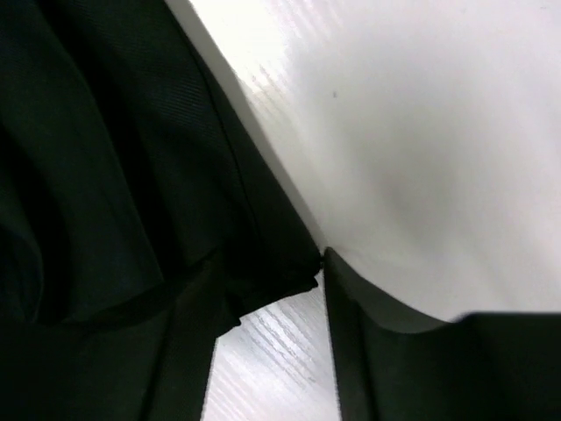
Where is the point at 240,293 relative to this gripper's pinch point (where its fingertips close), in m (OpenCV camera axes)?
(-0.016, 0.019, 0.006)

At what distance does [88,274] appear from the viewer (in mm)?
157

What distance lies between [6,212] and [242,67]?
108 mm

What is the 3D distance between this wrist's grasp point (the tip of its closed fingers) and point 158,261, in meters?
0.05

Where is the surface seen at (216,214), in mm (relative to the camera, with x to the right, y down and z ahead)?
(-30, 3, 143)

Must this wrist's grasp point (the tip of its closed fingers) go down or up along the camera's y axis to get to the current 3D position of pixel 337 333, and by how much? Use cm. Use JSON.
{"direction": "down", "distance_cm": 1.9}

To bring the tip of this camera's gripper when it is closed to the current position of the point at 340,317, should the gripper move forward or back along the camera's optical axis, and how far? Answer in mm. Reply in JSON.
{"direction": "back", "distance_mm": 52}

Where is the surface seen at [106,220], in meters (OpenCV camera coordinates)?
(-0.080, 0.005, 0.150)

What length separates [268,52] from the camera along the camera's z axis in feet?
0.41

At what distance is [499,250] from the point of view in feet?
0.49

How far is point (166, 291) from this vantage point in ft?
0.30

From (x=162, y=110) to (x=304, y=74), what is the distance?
0.178 ft

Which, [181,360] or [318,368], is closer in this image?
[181,360]

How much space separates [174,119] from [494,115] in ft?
0.40

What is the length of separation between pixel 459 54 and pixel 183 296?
12.4 cm

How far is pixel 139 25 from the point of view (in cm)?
11.5

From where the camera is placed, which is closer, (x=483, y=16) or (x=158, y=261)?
(x=483, y=16)

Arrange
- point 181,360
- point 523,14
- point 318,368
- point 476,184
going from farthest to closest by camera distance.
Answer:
point 318,368 → point 476,184 → point 523,14 → point 181,360

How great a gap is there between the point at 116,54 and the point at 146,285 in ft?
0.32

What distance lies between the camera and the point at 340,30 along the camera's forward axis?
4.83 inches

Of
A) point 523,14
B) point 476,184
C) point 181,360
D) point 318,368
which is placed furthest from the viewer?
point 318,368

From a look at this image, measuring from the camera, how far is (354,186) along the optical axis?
142 millimetres

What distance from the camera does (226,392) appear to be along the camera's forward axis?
18.6cm

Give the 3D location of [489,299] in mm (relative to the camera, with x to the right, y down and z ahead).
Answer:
(94, 42, 158)

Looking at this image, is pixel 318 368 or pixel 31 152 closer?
pixel 31 152

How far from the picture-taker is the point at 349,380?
0.09m

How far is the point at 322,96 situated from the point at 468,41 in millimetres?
55
